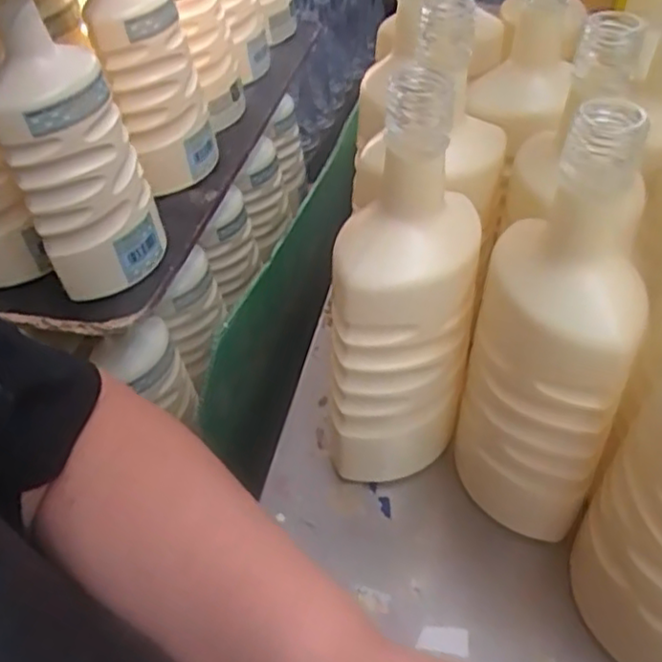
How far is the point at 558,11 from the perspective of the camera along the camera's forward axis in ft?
1.381

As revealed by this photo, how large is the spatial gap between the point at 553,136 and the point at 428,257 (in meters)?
0.130

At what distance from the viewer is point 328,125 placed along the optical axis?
4.108 feet

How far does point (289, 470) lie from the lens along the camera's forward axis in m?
0.455

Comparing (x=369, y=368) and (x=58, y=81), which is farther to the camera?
(x=58, y=81)

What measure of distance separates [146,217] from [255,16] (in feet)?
1.055

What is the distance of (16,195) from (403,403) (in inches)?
13.60

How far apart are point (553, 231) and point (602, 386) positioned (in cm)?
7.5

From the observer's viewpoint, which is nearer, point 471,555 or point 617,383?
point 617,383

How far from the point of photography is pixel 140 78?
560mm

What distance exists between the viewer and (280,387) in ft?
1.979

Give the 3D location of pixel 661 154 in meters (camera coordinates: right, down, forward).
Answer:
(0.203, -0.108, 0.422)

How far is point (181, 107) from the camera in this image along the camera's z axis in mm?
604

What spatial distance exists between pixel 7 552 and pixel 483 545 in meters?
0.277

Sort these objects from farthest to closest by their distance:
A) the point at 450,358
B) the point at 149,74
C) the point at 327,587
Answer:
1. the point at 149,74
2. the point at 450,358
3. the point at 327,587

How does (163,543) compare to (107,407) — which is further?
(107,407)

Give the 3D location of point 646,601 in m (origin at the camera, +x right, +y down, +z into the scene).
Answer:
(0.149, 0.128, 0.325)

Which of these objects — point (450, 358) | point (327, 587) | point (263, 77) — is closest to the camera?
point (327, 587)

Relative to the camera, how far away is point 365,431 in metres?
0.410

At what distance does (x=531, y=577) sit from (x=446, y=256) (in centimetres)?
20.8

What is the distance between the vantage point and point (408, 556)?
0.426 m

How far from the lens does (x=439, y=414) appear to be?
42.8 centimetres

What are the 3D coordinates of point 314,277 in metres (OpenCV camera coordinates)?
(-0.014, -0.045, 0.579)
